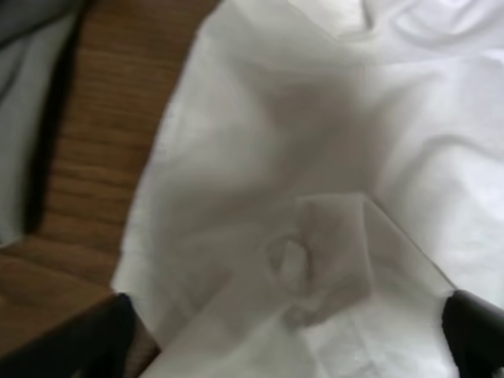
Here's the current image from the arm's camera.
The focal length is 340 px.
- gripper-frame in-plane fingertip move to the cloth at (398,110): 68 mm right / 23 mm up.
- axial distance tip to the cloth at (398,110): 142 mm.
